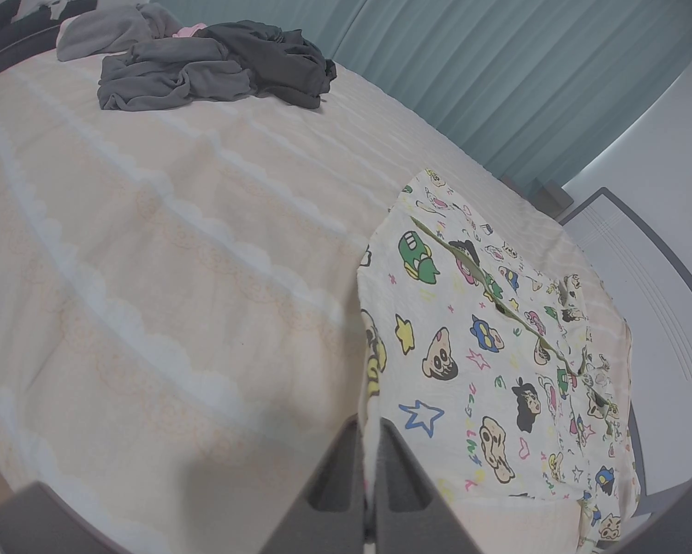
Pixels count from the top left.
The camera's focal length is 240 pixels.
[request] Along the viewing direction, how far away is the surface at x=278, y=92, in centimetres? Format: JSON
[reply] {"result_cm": 31.8}
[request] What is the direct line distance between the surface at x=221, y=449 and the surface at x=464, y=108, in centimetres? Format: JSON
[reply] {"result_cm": 170.4}
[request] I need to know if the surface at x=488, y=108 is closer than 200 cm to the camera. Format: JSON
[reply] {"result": true}
